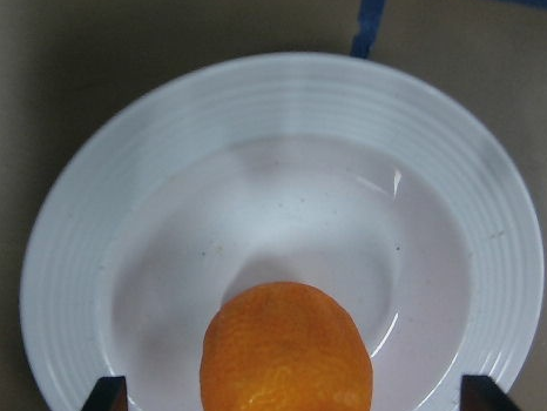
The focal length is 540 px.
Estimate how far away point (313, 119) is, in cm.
20.8
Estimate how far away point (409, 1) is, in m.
0.226
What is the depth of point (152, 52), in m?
0.224
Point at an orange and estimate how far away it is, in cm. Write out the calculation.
Location: (285, 375)
Edge pixels: (200, 377), (371, 377)
Span in the image = 371 - 200 = 171 px
True span ≈ 6.7 cm
Distance = focal length × true span / span in the image = 540 × 6.7 / 171 = 21.2 cm
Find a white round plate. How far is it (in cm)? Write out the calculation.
Location: (325, 172)
Edge pixels: (25, 263), (542, 263)
Span in the image = 542 - 25 = 517 px
True span ≈ 21.6 cm
Distance = focal length × true span / span in the image = 540 × 21.6 / 517 = 22.6 cm
